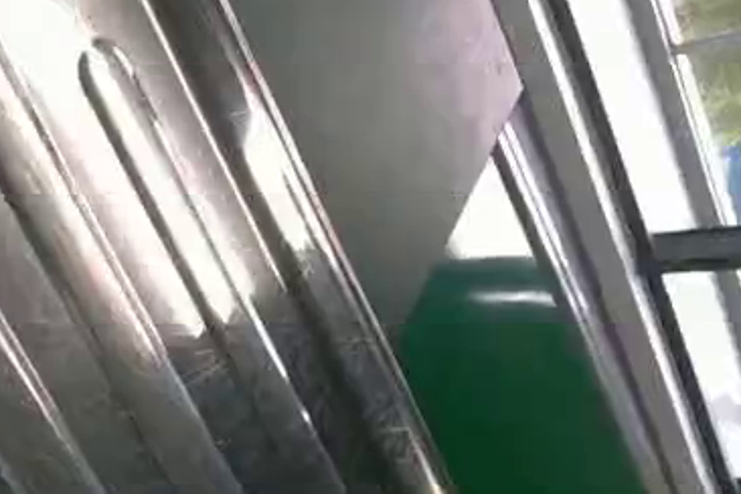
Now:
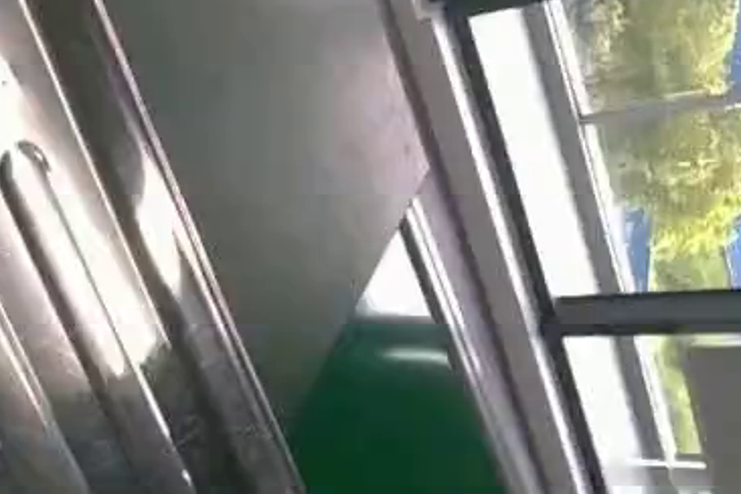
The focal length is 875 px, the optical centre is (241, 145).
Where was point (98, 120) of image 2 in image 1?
[185, 29]
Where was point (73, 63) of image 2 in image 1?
out of view
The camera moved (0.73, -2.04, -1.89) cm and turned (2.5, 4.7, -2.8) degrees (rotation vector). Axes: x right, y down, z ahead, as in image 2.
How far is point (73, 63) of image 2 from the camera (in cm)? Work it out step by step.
Match in image 1: out of view, so can't triangulate
Depth by eye ≈ 28.7 cm
